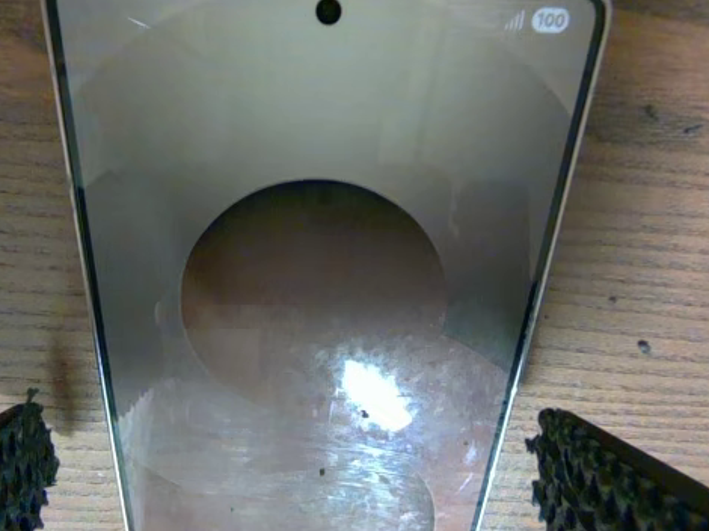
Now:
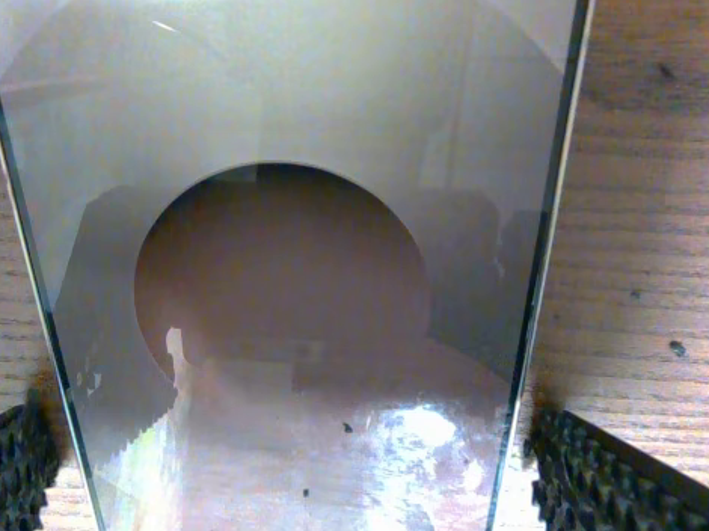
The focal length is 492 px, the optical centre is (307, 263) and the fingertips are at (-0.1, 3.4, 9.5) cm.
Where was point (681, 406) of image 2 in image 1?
[643, 396]
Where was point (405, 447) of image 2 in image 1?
[413, 430]
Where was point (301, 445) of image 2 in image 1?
[321, 429]
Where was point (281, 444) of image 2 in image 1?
[302, 427]
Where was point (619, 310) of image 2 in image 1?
[597, 312]
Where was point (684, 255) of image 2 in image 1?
[653, 268]
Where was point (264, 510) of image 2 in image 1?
[282, 488]
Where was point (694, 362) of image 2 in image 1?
[657, 358]
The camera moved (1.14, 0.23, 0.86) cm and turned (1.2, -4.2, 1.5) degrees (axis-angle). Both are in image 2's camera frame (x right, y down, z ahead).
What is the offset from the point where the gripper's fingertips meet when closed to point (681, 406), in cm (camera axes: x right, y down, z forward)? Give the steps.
Same point in image 1: (643, 396)
Lens distortion: small
With the camera's turn undone = (643, 396) rotated by (-1.2, 4.2, -1.5) degrees = (705, 405)
Disparity in x = 705 - 681 = 24 px
Pixels from centre = 705 - 307 = 398 px
Depth = (focal length * move right - pixels from centre * move ahead) / disparity = (492 * 1.14 - 398 * 0.86) / 24 = (560.88 - 342.28) / 24 = 218.6 / 24 = 9.1 cm
Right of the camera = (x - centre x) * depth / focal length = (681 - 307) * 9.1 / 492 = 6.9 cm
Down from the camera = (y - centre y) * depth / focal length = (406 - 263) * 9.1 / 492 = 2.6 cm
Offset = (right, down, depth) - fingertips = (6.9, 2.6, 9.1) - (-0.1, 3.4, 9.5) = (7.0, -0.8, -0.4) cm
Is that point where the fingertips would close? no
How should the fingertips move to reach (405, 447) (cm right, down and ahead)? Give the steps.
Same point in image 1: (413, 430)
Lens distortion: small
With the camera's turn undone = (413, 430) rotated by (-1.2, 4.2, -1.5) degrees = (457, 442)
Disparity in x = 457 - 405 = 52 px
Pixels from centre = 457 - 307 = 150 px
Depth = (focal length * move right - pixels from centre * move ahead) / disparity = (492 * 1.14 - 150 * 0.86) / 52 = (560.88 - 129) / 52 = 431.88 / 52 = 8.3 cm
Right of the camera = (x - centre x) * depth / focal length = (405 - 307) * 8.3 / 492 = 1.7 cm
Down from the camera = (y - centre y) * depth / focal length = (447 - 263) * 8.3 / 492 = 3.1 cm
Offset = (right, down, depth) - fingertips = (1.7, 3.1, 8.3) - (-0.1, 3.4, 9.5) = (1.8, -0.3, -1.2) cm
Is that point where the fingertips would close? yes
